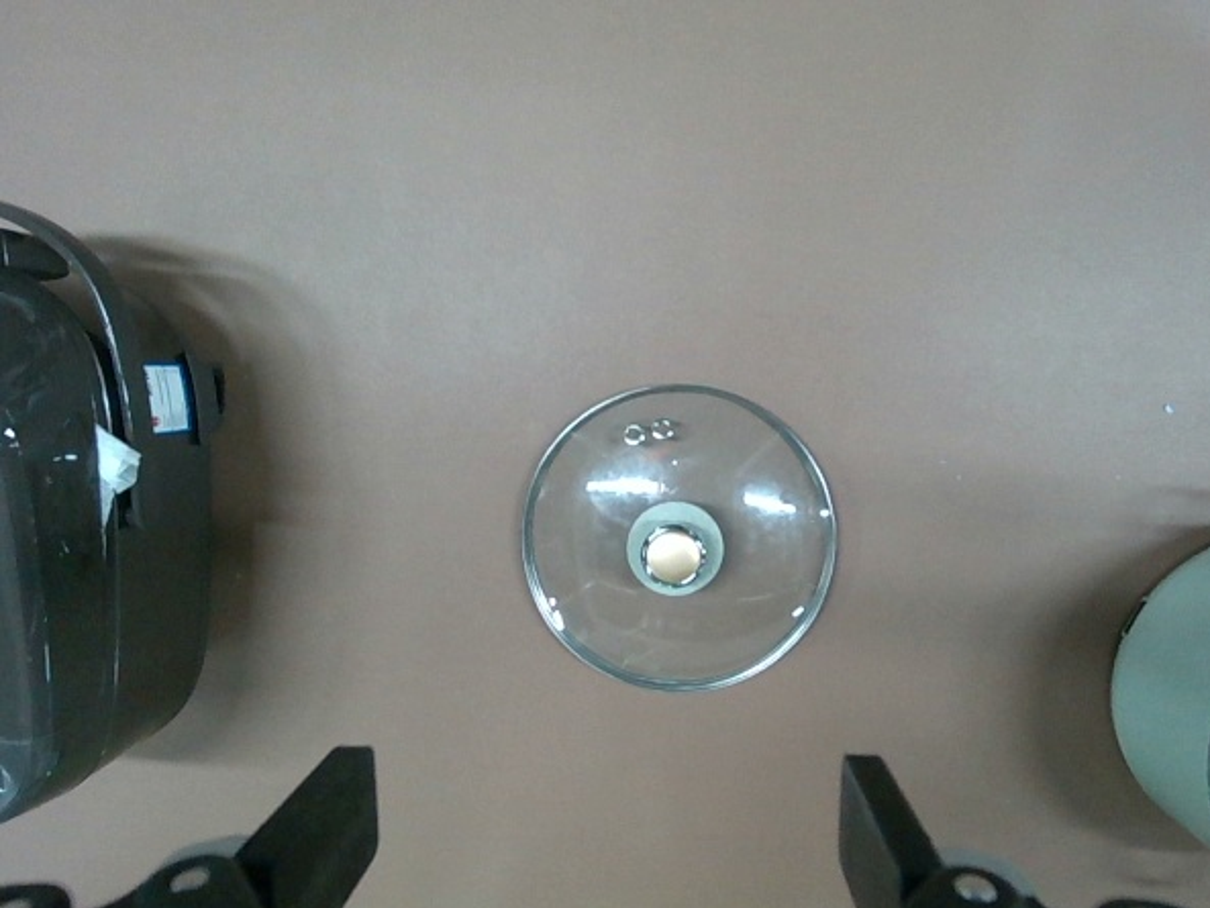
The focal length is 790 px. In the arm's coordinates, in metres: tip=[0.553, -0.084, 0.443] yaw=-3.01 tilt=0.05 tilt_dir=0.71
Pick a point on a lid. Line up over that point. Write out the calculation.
Lid: at (678, 535)
Spot straight below the gripper: (668, 520)
Offset right in the image ≈ 0.007 m
Offset up in the image ≈ -0.009 m
Image right, in the arm's axes = (cos(yaw), sin(yaw)) = (cos(-3.01), sin(-3.01)) = (-0.991, -0.131)
Image up, in the arm's axes = (-sin(yaw), cos(yaw)) = (0.131, -0.991)
Move = offset right · image right + offset up · image up = 0.007 · (-0.991, -0.131) + (-0.009) · (0.131, -0.991) = (-0.008, 0.008) m
New position = tip + move = (0.553, -0.084) + (-0.008, 0.008) = (0.545, -0.076) m
Length of the move = √((-0.008)² + 0.008²) = 0.011 m
Lined up before the move (within 0.02 m)? 0.011 < 0.02, so yes
